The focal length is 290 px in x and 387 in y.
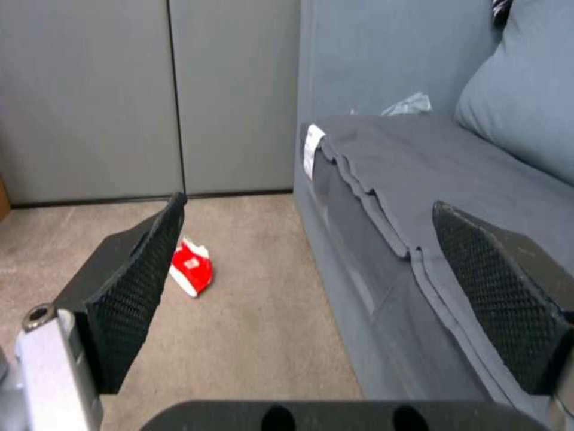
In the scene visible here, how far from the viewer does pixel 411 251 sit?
33.3 centimetres

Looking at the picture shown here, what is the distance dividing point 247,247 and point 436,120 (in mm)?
592

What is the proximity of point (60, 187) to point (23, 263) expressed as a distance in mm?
261

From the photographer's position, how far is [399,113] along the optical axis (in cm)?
84.7

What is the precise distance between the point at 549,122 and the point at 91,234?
1.15 m

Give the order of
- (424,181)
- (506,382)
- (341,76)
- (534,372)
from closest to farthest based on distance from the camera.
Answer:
(534,372) < (506,382) < (424,181) < (341,76)

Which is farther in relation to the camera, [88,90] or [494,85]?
[88,90]

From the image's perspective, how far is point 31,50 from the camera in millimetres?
824

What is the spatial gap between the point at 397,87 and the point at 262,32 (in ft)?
1.42

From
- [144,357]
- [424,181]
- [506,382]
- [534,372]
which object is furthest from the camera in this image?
[144,357]

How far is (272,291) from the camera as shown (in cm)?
73.8

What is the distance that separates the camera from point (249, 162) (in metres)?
1.06

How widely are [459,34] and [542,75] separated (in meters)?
0.32

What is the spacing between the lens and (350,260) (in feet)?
1.54

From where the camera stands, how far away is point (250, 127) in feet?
3.32

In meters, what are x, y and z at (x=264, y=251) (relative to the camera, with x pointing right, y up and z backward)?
(-0.069, -0.073, -0.857)

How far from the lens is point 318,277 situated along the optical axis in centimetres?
78.4

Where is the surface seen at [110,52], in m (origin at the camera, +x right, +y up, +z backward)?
(-0.531, 0.372, -0.859)

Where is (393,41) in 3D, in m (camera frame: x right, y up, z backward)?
(0.298, 0.376, -0.814)

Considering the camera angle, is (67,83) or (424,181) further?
(67,83)

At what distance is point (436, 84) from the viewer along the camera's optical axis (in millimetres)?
863

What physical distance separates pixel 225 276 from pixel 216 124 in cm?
42.3
